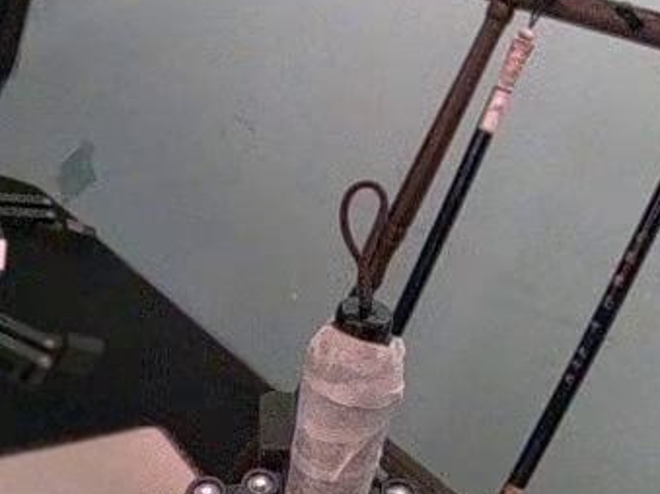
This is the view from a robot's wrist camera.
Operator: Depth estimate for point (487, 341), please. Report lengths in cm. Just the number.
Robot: 54.4
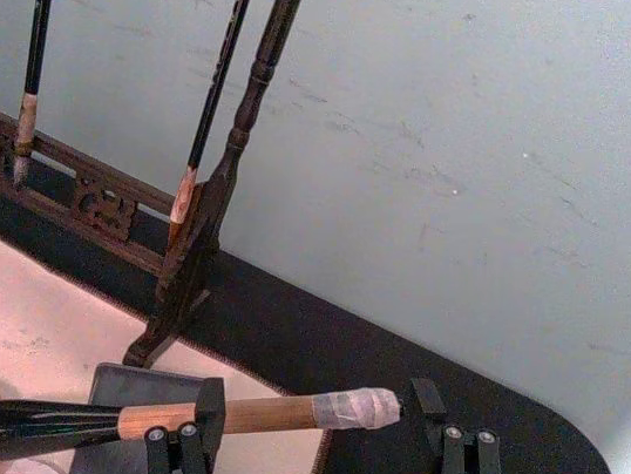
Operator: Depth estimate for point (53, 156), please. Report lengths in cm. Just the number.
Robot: 30.8
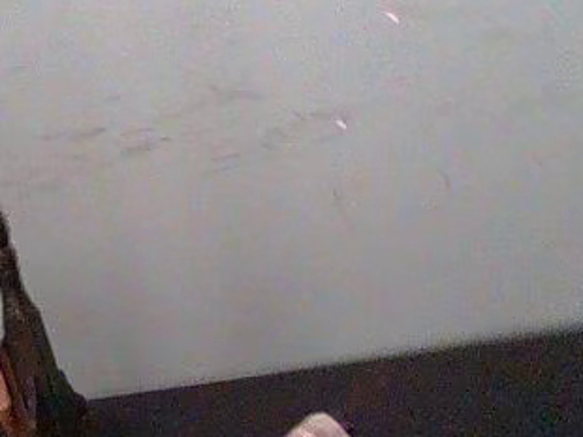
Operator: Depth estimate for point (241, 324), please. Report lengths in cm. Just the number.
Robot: 48.8
